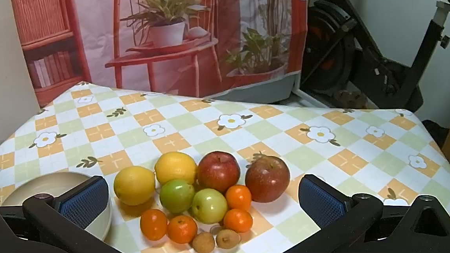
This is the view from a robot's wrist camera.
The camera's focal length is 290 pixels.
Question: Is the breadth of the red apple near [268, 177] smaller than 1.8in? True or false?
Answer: false

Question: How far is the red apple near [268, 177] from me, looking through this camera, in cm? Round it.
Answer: It's 38cm away.

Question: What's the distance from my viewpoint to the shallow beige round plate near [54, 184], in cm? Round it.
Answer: 42cm from the camera.

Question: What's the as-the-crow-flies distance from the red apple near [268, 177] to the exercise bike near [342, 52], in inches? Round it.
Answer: About 46in, straight-line.

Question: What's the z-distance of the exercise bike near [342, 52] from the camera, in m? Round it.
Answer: Close to 1.31m.

